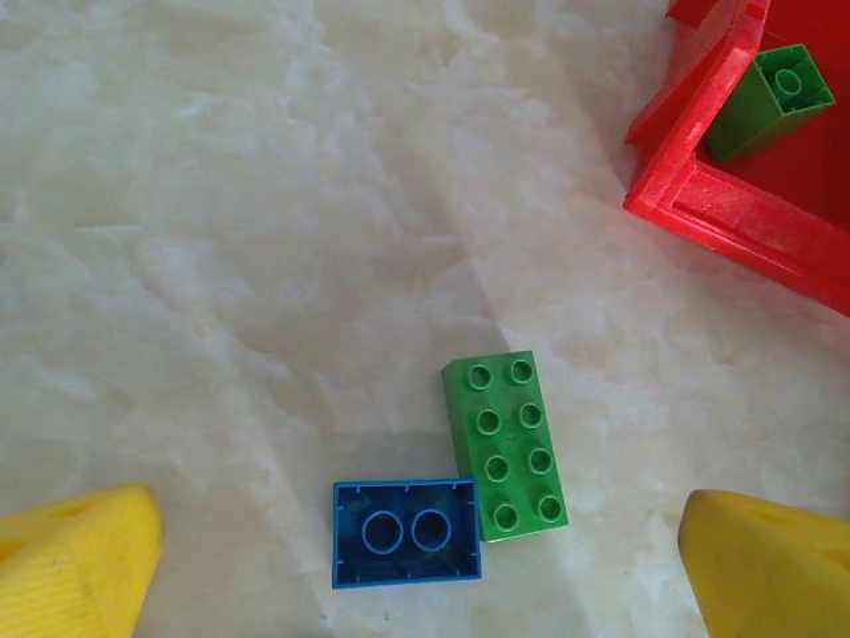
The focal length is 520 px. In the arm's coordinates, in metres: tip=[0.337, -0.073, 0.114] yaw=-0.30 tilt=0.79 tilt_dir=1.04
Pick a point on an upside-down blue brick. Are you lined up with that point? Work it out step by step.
Upside-down blue brick: at (405, 533)
Where the gripper would land if it went straight down: (363, 503)
Offset right in the picture ≈ 0.014 m
Offset up in the picture ≈ -0.009 m
Picture right, in the arm's axes = (cos(yaw), sin(yaw)) = (cos(-0.30), sin(-0.30)) = (0.955, -0.296)
Picture up, in the arm's axes = (-sin(yaw), cos(yaw)) = (0.296, 0.955)
Move = offset right × picture right + offset up × picture up = 0.014 × (0.955, -0.296) + (-0.009) × (0.296, 0.955) = (0.011, -0.013) m
New position = tip + move = (0.337, -0.073) + (0.011, -0.013) = (0.348, -0.086) m
Length of the move = √(0.011² + (-0.013)²) = 0.017 m
Lined up (within 0.02 m)? 0.017 < 0.02, so yes
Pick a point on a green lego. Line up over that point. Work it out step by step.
Green lego: at (770, 100)
Where the gripper would land if it went straight down: (363, 503)
Offset right in the picture ≈ 0.164 m
Offset up in the picture ≈ 0.163 m
Picture right, in the arm's axes = (cos(yaw), sin(yaw)) = (cos(-0.30), sin(-0.30)) = (0.955, -0.296)
Picture up, in the arm's axes = (-sin(yaw), cos(yaw)) = (0.296, 0.955)
Move = offset right × picture right + offset up × picture up = 0.164 × (0.955, -0.296) + 0.163 × (0.296, 0.955) = (0.205, 0.107) m
New position = tip + move = (0.337, -0.073) + (0.205, 0.107) = (0.542, 0.034) m
Length of the move = √(0.205² + 0.107²) = 0.231 m
Lined up before the move (within 0.02 m)? 0.231 ≥ 0.02, so no
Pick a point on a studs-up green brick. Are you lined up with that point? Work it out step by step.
Studs-up green brick: at (505, 445)
Where the gripper would land if it went straight down: (363, 503)
Offset right in the picture ≈ 0.049 m
Offset up in the picture ≈ 0.019 m
Picture right, in the arm's axes = (cos(yaw), sin(yaw)) = (cos(-0.30), sin(-0.30)) = (0.955, -0.296)
Picture up, in the arm's axes = (-sin(yaw), cos(yaw)) = (0.296, 0.955)
Move = offset right × picture right + offset up × picture up = 0.049 × (0.955, -0.296) + 0.019 × (0.296, 0.955) = (0.052, 0.004) m
New position = tip + move = (0.337, -0.073) + (0.052, 0.004) = (0.389, -0.069) m
Length of the move = √(0.052² + 0.004²) = 0.052 m
Lined up (within 0.02 m)? 0.052 ≥ 0.02, so no
